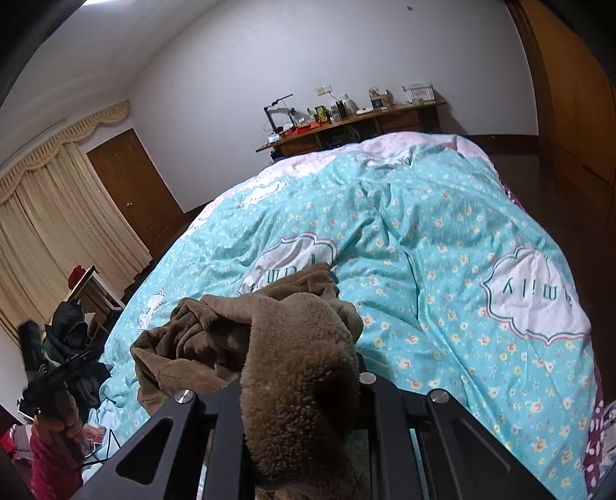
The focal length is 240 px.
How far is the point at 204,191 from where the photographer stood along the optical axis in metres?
3.27

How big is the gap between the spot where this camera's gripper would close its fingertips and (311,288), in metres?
0.24

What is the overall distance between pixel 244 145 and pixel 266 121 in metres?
0.46

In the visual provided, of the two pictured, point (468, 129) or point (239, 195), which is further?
point (468, 129)

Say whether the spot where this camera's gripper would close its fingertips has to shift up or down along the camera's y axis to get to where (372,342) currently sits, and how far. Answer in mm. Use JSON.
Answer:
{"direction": "down", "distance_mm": 59}

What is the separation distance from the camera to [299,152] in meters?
2.20

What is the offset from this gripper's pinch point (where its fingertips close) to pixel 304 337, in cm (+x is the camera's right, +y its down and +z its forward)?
(-0.4, -1.5, -5.4)

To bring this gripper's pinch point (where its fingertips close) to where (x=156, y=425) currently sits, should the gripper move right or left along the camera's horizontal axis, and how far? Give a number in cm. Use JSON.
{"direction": "left", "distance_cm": 5.1}

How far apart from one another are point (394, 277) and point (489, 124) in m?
2.84

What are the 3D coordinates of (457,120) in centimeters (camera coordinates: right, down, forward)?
(160.1, -165.3, 186.5)

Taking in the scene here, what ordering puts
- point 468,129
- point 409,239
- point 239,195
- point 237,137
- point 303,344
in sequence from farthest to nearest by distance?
1. point 237,137
2. point 468,129
3. point 239,195
4. point 409,239
5. point 303,344

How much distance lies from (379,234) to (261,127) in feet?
8.93

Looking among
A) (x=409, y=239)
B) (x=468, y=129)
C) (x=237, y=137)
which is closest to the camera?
(x=409, y=239)

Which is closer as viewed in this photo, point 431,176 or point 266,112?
point 431,176

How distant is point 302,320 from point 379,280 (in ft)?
1.09

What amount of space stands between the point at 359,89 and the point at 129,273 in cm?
365.1

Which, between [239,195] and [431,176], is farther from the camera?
[239,195]

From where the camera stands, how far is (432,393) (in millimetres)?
67

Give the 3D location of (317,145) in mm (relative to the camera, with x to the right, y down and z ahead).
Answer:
(55, -1234, 2104)

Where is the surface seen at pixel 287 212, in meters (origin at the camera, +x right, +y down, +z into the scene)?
(-0.056, -0.136, 0.537)

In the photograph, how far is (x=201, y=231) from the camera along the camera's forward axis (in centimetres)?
83.3

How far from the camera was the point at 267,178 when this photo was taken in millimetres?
1057

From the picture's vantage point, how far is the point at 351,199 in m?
0.48

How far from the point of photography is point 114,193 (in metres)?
2.38

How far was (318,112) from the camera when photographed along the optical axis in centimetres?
213.9

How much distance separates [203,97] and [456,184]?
319.5cm

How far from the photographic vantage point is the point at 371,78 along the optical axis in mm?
1836
